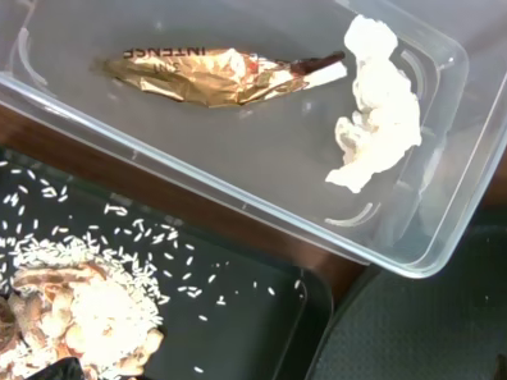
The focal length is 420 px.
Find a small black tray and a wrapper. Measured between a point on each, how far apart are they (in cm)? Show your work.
Small black tray: pixel (252, 346), depth: about 31.1 cm
Wrapper: pixel (211, 77), depth: about 27.9 cm
Offset across the image: about 19.1 cm
Depth offset = 31.1 - 27.9 = 3.2 cm
Distance = sqrt(offset across the image^2 + depth offset^2) = sqrt(19.1^2 + 3.2^2) = 19.4 cm
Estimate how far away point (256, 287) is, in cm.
31.2
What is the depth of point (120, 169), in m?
0.298
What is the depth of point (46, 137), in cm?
29.0
